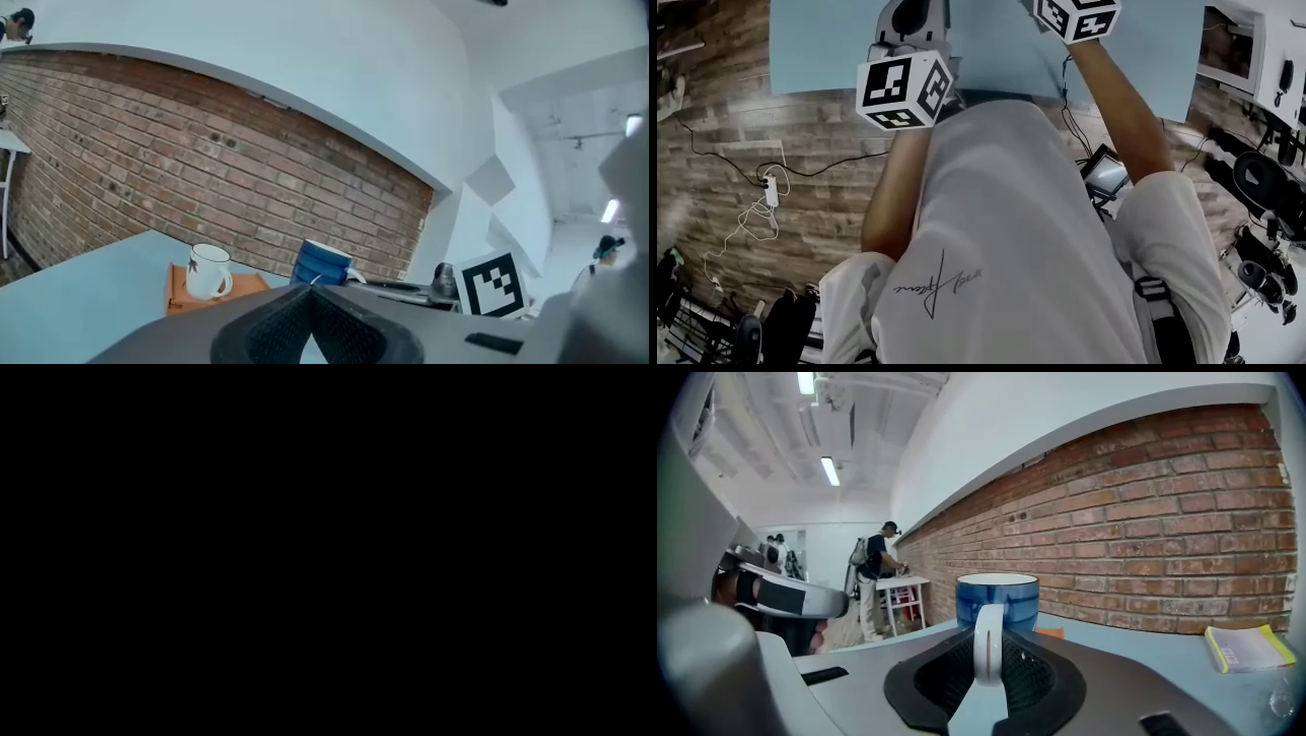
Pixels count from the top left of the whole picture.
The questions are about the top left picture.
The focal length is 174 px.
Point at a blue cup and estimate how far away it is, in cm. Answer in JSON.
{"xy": [325, 263], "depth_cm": 20.5}
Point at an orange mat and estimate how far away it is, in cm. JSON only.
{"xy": [182, 290], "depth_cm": 26.7}
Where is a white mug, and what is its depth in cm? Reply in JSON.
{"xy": [207, 270], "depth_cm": 26.6}
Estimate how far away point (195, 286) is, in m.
0.27
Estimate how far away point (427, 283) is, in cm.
69.9
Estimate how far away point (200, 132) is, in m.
0.60
